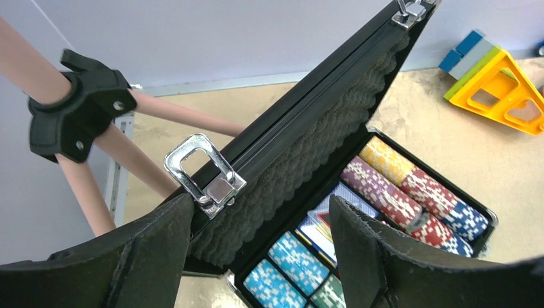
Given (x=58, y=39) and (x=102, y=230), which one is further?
(x=58, y=39)

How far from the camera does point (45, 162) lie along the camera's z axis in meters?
0.342

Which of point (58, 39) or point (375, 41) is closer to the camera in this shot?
point (375, 41)

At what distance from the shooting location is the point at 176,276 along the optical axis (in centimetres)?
12.0

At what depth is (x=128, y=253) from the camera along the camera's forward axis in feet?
0.266

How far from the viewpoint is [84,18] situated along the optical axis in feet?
1.253

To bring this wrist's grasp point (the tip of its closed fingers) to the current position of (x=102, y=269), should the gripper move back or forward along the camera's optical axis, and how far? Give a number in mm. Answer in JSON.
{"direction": "back", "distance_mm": 80}

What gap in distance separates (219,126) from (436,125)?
38.6cm

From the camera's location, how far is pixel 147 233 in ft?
0.307

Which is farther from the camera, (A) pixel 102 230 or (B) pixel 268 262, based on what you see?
(B) pixel 268 262

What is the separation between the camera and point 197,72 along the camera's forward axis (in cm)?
49.3

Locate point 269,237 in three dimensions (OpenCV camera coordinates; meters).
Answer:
(-0.009, 0.100, 0.341)

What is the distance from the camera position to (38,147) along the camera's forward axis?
142mm

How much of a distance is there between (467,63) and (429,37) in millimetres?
89

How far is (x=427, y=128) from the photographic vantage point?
0.452m

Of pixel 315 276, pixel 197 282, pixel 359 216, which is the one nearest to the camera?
pixel 359 216

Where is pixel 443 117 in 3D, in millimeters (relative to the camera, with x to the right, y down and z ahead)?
(282, -66, 461)

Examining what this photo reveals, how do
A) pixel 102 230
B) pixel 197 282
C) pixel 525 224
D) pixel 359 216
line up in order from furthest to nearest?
pixel 525 224, pixel 197 282, pixel 102 230, pixel 359 216

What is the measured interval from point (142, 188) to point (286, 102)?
0.332m

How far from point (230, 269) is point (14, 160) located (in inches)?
10.59

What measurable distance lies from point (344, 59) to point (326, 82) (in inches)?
0.85

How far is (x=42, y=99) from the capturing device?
0.141m

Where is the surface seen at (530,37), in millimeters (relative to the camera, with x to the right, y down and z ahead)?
(477, -223, 513)

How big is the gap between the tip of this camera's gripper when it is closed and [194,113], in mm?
103

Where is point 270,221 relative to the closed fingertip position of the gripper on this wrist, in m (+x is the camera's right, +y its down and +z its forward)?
(0.001, 0.056, 0.196)

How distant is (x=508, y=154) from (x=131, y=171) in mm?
528

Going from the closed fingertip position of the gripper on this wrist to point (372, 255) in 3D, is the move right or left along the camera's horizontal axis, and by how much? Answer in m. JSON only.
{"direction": "right", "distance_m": 0.039}
